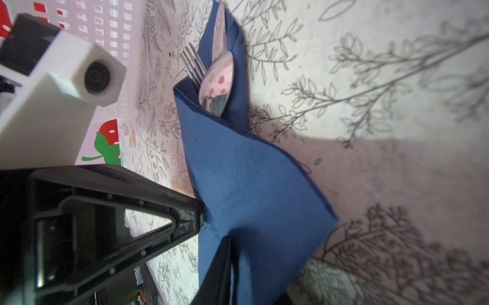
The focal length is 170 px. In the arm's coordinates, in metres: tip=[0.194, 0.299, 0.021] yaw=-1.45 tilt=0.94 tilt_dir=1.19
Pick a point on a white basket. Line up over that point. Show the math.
White basket: pixel (106, 21)
Spot straight below the gripper: (240, 246)
Error right in the image ~ -0.173 m
Error up in the image ~ 0.174 m
Image right, in the arm's axes = (cos(yaw), sin(yaw)) = (cos(-1.45), sin(-1.45)) = (0.121, -0.993)
Image up, in the arm's axes = (-sin(yaw), cos(yaw)) = (0.993, 0.121)
Move = error right * image right + error up * image up = -0.173 * (0.121, -0.993) + 0.174 * (0.993, 0.121) = (0.152, 0.193) m
Goal = tip + move = (0.194, 0.299) + (0.152, 0.193) = (0.346, 0.492) m
Distance to move = sqrt(0.152**2 + 0.193**2) = 0.246 m
Lined up already (within 0.02 m)? 0.246 >= 0.02, so no
